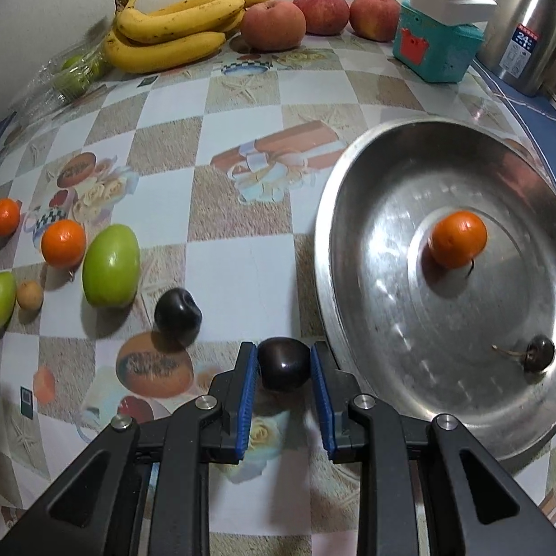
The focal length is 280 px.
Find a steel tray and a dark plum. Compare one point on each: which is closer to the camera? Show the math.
Steel tray: pixel (372, 186), depth ≈ 15.5 cm
Dark plum: pixel (284, 362), depth ≈ 12.0 cm
Comparison: 12.0 < 15.5
Closer: dark plum
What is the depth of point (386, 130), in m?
0.146
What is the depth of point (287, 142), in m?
0.184
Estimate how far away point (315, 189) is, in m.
0.171
